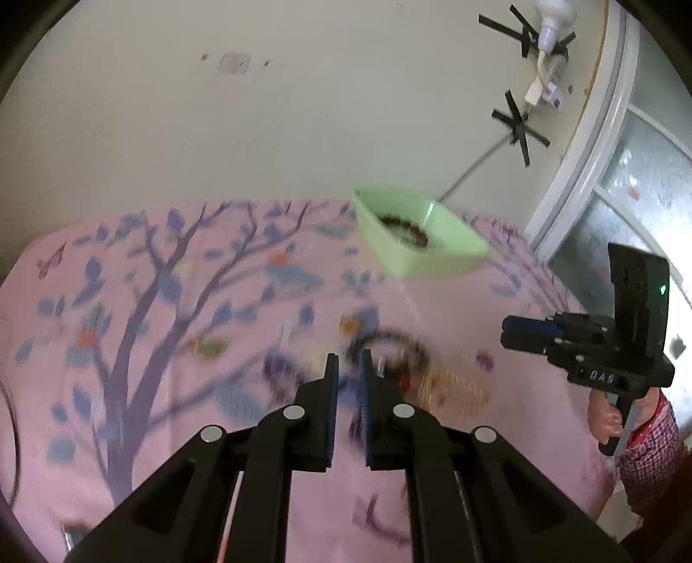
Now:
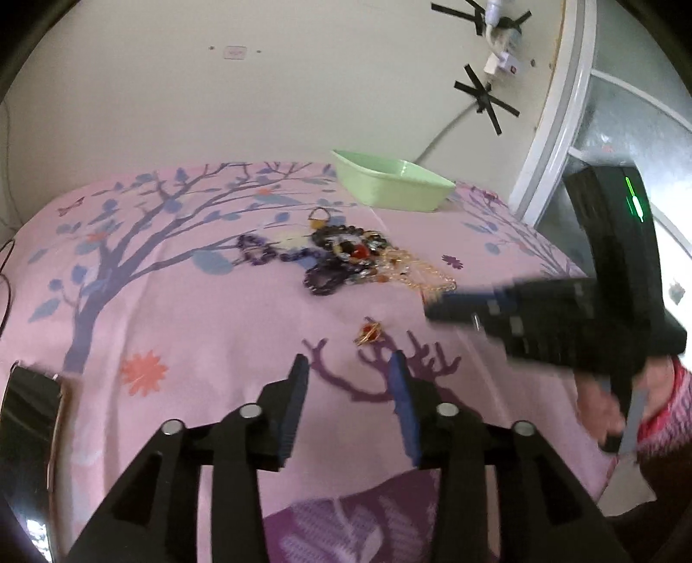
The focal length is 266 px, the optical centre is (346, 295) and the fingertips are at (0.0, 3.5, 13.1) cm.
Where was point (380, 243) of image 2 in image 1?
[420, 356]
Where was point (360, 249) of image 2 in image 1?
[404, 378]
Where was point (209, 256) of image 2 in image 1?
[233, 395]
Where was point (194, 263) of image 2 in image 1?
[218, 408]
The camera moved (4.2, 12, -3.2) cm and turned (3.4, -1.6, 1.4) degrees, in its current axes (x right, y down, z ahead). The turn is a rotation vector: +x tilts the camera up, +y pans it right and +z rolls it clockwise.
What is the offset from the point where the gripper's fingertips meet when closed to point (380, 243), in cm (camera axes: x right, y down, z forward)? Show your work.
In image 1: (420, 356)
Lens distortion: small
With the camera's turn undone = (420, 356) rotated by (-3.4, 1.6, -1.4) degrees = (431, 371)
Parallax in y = 371 - 243 = 128 px
Pixels from centre = 371 - 295 = 76 px
Depth = (focal length · move down - pixels from centre · move ahead) / parallax = (266 · 12 - 76 · (-3.2)) / 128 = (3192 - (-243.2)) / 128 = 3435.2 / 128 = 26.8 cm
Right of the camera = (x - centre x) · depth / focal length = (380 - 346) · 26.8 / 266 = 3.4 cm
Down from the camera = (y - centre y) · depth / focal length = (243 - 295) · 26.8 / 266 = -5.2 cm
Offset = (right, down, depth) - fingertips = (3.4, -5.2, 26.8) - (0.0, 3.5, 13.1) = (3.4, -8.7, 13.7) cm
If I closed now, would that point be between the fingertips? no
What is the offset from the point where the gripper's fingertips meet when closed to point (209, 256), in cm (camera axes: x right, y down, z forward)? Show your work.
In image 1: (233, 395)
Lens distortion: too large to triangulate
Estimated depth ≈ 20.7 cm
Right of the camera ≈ -11.9 cm
Down from the camera ≈ -3.4 cm
Offset = (right, down, depth) - fingertips = (-11.9, -3.4, 20.7) - (0.0, 3.5, 13.1) = (-11.9, -6.9, 7.6) cm
If I closed now, would that point be between the fingertips? no
